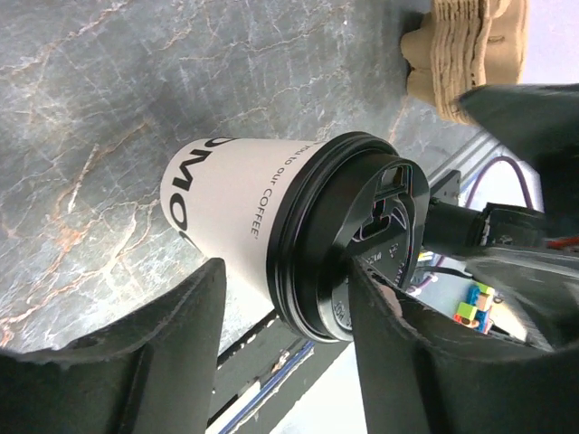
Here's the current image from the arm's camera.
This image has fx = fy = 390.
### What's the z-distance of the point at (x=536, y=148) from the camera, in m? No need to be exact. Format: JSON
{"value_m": 0.19}

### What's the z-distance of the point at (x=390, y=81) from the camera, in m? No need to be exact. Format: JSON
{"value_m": 0.36}

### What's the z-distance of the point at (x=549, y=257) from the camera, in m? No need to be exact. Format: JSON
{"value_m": 0.13}

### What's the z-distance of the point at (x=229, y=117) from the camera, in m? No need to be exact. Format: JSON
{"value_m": 0.24}

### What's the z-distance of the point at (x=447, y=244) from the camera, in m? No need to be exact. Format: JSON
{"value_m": 0.45}

